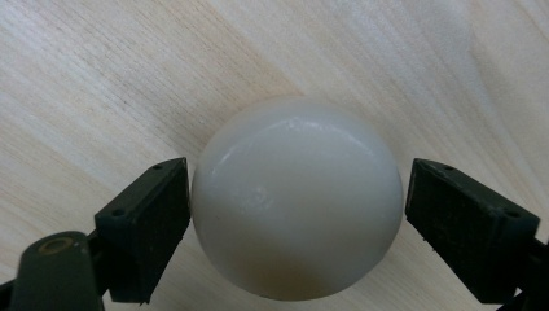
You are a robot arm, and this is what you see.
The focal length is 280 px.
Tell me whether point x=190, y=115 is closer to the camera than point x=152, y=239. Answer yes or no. no
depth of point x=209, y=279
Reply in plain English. The distance between the lens and point x=209, y=279 is 13.1cm.
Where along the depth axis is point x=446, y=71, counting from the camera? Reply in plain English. From where the picture was taken, point x=446, y=71 is about 10.6cm away.
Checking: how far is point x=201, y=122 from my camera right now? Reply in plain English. Along the camera's viewing axis, point x=201, y=122 is 10.8cm out.
